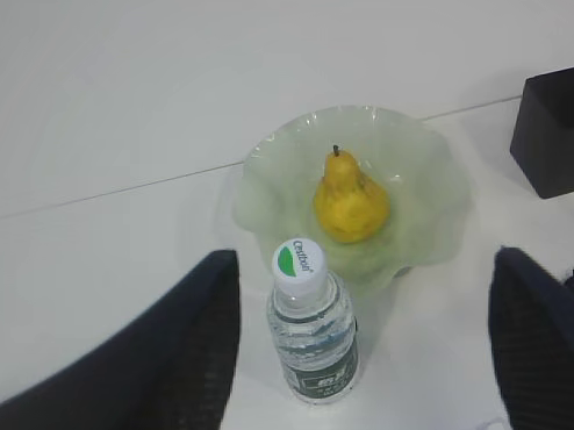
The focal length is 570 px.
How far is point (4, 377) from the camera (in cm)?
48.1
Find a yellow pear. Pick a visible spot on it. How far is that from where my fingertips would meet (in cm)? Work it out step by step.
Where the fingertips would meet: at (364, 289), depth ≈ 12.0 cm
Yellow pear: at (350, 201), depth ≈ 51.3 cm
Ahead = object depth − fingertip depth = 51.3 − 12.0 = 39.3 cm
Right of the fingertips ≈ -0.5 cm
Down from the fingertips ≈ 2.5 cm
Straight-line distance = √(ahead² + right² + down²) = √(39.3² + (-0.5)² + 2.5²) = 39.4 cm
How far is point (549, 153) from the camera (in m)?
0.539
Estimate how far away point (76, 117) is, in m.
0.695
